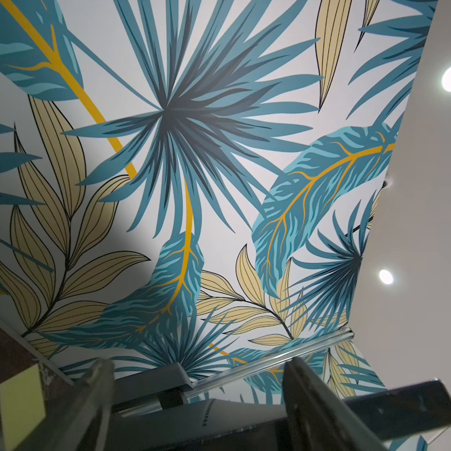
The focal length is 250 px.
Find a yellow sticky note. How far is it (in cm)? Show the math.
Position in the image: (19, 392)
Edges: (0, 410), (44, 405)
Apparent size = sqrt((44 - 0)^2 + (410 - 405)^2) = 44 px
Actual size ≈ 2.1 cm
Depth = focal length * actual size / apparent size = 250 * 2.1 / 44 = 11.9 cm
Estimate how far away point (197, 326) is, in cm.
77.6
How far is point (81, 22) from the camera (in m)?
0.33
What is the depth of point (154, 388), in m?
0.37
